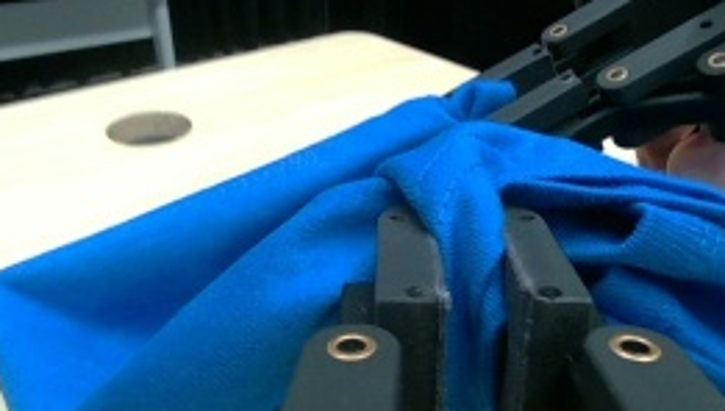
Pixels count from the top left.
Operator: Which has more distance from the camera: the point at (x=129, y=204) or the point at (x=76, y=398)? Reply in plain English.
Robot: Checking the point at (x=76, y=398) against the point at (x=129, y=204), the farther from the camera turns out to be the point at (x=129, y=204).
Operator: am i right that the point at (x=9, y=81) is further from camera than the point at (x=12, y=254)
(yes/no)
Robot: Yes
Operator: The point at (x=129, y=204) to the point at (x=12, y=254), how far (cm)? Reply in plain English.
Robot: The straight-line distance between the point at (x=129, y=204) and the point at (x=12, y=254) is 5.6 centimeters.
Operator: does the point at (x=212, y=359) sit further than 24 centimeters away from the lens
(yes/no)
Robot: No
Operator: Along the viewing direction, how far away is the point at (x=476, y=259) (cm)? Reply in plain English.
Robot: The z-distance from the camera to the point at (x=476, y=259) is 8.8 centimeters.
